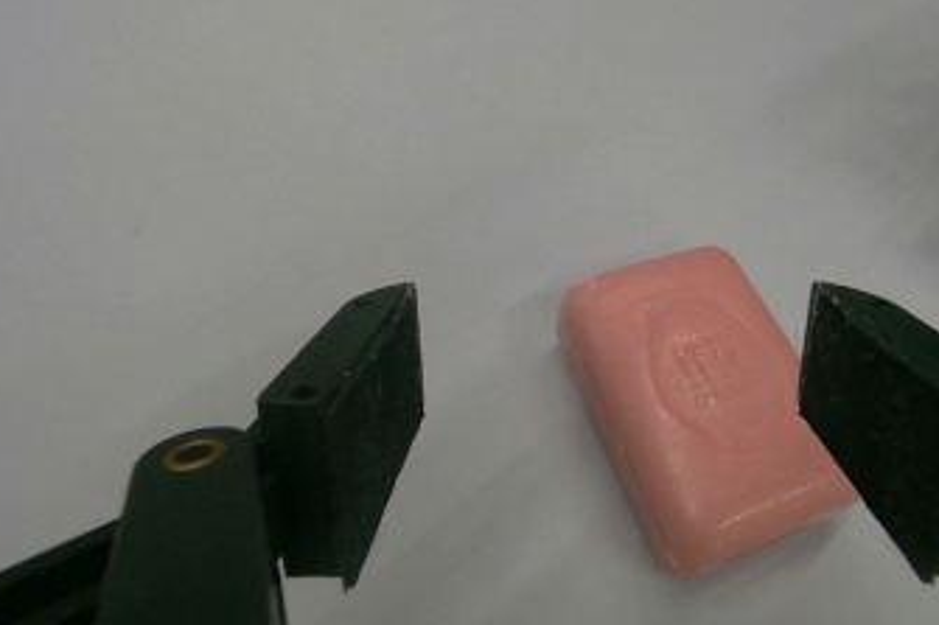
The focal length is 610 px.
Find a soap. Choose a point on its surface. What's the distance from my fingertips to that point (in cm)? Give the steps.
Where the fingertips would meet: at (601, 329), depth: about 11.4 cm
Soap: at (707, 402), depth: about 14.5 cm
Forward = object depth - fingertip depth = 14.5 - 11.4 = 3.1 cm
Right of the fingertips: about 2.8 cm
Down from the fingertips: about 1.9 cm
Total distance = sqrt(forward^2 + right^2 + down^2) = sqrt(3.1^2 + 2.8^2 + 1.9^2) = 4.6 cm
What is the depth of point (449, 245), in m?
0.201
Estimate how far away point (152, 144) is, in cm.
21.5
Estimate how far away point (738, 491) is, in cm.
13.4
